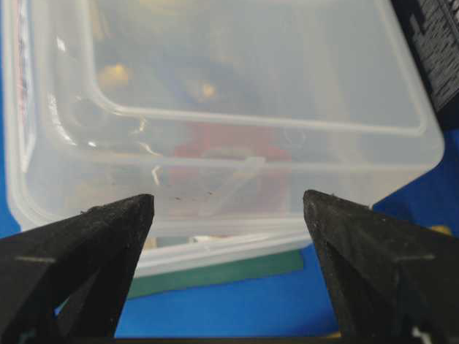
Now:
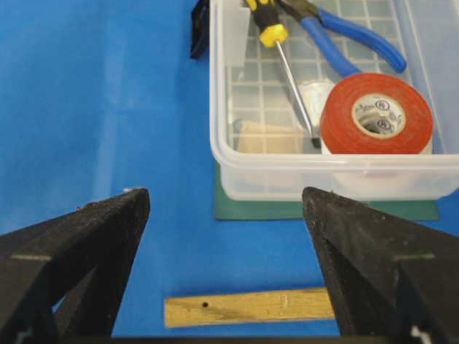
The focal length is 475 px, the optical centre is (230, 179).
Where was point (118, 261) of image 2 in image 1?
on the gripper
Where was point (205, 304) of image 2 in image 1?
out of view
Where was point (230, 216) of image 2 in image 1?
hidden
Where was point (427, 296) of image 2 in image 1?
on the gripper
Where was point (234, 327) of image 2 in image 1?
out of view
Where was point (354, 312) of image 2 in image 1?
on the gripper
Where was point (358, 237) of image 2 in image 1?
on the gripper
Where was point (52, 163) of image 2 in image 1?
out of view
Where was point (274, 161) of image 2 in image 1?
hidden
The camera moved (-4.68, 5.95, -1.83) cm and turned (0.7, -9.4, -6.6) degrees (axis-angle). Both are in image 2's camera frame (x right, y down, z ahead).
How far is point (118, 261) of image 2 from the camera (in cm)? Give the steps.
Same point in image 1: it moves with the camera, so can't triangulate
Estimated depth ≈ 13.4 cm
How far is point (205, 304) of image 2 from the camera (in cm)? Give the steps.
Same point in image 1: out of view, so can't triangulate
Estimated depth ≈ 31.0 cm
